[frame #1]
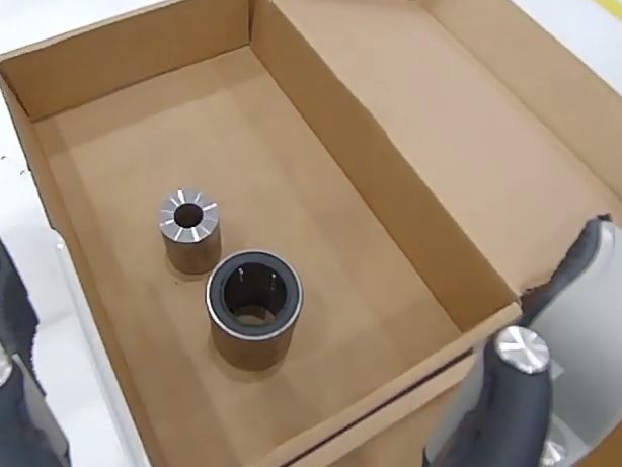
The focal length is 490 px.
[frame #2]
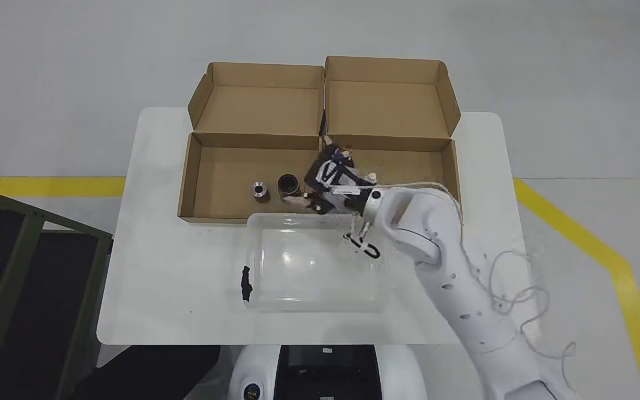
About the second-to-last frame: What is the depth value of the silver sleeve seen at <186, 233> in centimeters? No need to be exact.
29 cm
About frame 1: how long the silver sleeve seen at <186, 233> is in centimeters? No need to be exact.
6 cm
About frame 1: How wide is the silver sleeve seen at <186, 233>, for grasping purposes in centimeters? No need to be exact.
3 cm
